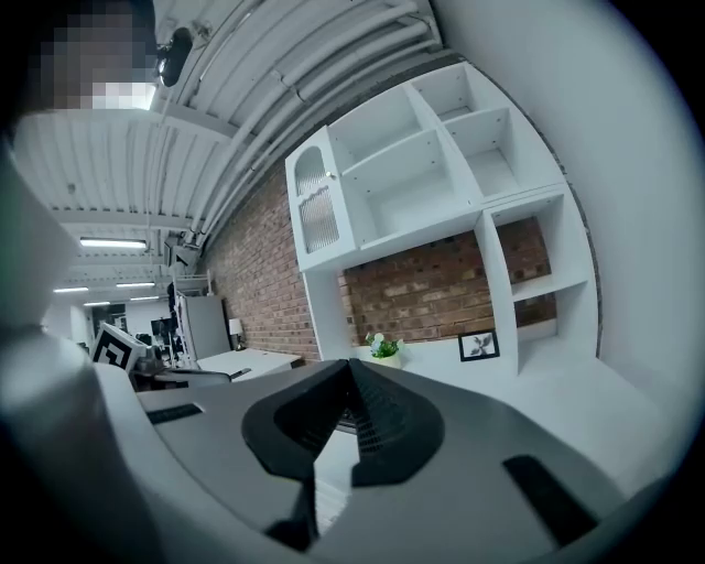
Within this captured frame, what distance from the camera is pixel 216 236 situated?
2.401 m

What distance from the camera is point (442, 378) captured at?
502mm

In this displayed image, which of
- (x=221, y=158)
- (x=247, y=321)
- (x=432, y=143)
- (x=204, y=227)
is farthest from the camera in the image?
(x=204, y=227)

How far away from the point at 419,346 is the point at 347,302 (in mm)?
469

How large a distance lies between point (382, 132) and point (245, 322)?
220.6cm

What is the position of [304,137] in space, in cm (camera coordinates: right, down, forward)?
(-41.8, -127.0, 119.8)

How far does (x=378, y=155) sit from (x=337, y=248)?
1.249 feet

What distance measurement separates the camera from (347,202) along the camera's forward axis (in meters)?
0.600

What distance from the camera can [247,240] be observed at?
5.569ft

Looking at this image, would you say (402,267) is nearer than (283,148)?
Yes

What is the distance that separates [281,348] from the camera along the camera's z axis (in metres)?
1.383

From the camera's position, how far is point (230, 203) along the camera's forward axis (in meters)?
1.850

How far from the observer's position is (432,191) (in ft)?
2.108

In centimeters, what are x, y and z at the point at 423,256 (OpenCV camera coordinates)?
(34.2, -11.0, 75.2)

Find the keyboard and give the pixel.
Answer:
(348, 419)

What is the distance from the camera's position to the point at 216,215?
6.206 ft

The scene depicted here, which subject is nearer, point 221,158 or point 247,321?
point 221,158

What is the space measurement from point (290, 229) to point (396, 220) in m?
0.885
